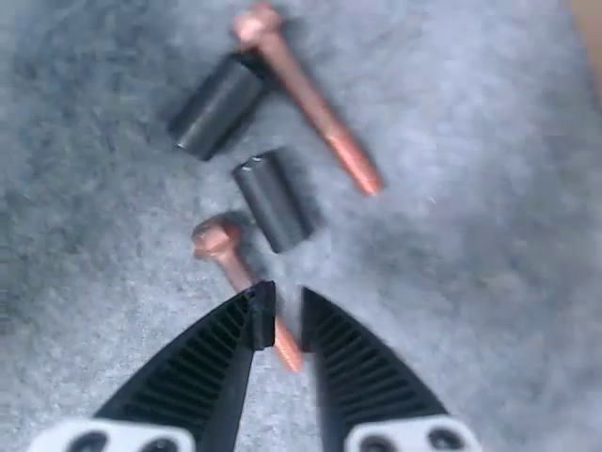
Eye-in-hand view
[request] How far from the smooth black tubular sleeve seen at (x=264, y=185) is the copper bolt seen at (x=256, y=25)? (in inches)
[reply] 2
